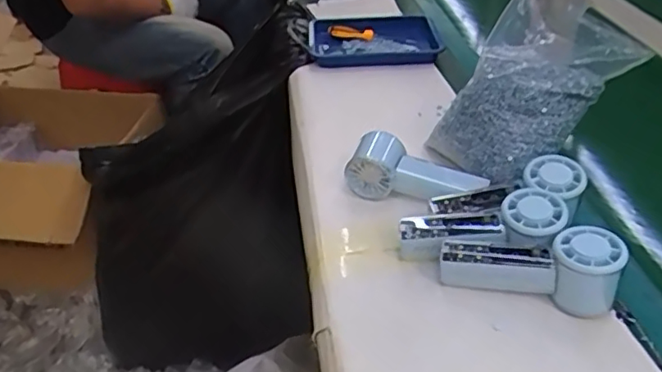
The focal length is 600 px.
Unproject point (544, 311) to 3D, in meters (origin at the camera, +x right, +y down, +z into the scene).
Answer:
(0.184, 0.108, 0.513)

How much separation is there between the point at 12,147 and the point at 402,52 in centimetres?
103.1

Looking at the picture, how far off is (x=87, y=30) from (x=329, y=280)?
3.515 feet

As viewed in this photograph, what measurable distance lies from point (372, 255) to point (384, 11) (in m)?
0.602

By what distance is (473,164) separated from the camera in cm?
63.6

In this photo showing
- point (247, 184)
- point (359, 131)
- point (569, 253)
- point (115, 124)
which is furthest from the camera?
point (115, 124)

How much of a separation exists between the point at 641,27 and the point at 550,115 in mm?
554

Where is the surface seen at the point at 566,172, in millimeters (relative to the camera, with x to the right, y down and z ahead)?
(220, -13, 557)

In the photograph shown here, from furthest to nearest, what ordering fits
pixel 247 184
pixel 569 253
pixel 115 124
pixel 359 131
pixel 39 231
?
pixel 115 124, pixel 39 231, pixel 247 184, pixel 359 131, pixel 569 253

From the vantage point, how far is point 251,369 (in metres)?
1.136

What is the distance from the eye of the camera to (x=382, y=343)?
1.619ft

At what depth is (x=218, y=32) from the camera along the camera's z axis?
138.9 cm

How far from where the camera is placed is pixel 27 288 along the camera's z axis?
1389 millimetres

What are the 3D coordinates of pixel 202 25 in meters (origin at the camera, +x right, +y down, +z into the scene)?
(-0.298, -0.373, 1.389)

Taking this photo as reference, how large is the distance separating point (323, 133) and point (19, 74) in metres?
1.882

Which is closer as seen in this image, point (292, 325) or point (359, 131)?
point (359, 131)

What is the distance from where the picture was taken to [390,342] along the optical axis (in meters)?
0.494

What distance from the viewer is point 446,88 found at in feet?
2.698

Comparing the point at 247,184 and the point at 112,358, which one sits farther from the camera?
the point at 112,358

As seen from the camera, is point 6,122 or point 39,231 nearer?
point 39,231

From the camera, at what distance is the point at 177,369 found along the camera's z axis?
1213mm

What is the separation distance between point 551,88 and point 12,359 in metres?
1.263

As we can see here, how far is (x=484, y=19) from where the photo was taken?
2217 mm
